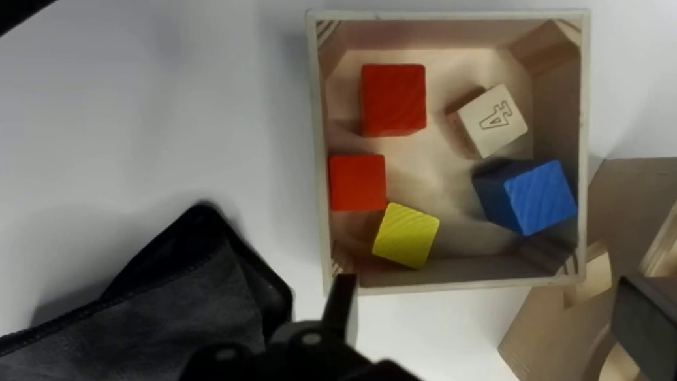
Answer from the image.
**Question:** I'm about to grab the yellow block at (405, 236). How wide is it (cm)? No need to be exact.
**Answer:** 3 centimeters wide.

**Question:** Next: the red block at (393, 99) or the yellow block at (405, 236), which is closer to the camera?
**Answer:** That would be the red block.

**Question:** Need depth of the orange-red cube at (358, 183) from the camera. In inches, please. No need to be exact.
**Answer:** Somewhere near 10 inches.

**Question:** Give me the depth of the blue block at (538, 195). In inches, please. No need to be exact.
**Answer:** Approximately 9 inches.

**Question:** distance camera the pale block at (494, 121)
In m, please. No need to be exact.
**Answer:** Maybe 0.26 meters.

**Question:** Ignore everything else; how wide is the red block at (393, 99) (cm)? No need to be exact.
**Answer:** I'd say 3 centimeters.

